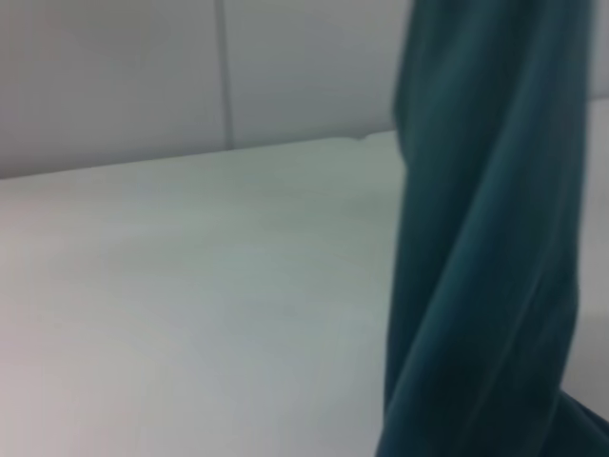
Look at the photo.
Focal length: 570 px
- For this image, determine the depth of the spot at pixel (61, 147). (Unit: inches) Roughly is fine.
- 24 inches
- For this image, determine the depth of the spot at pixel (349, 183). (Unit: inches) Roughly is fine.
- 24 inches
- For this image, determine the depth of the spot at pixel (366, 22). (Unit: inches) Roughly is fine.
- 26 inches
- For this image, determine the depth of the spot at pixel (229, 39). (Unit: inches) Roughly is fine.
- 24 inches
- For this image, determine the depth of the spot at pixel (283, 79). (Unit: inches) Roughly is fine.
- 26 inches
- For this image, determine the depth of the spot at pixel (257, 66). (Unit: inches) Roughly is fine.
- 25 inches
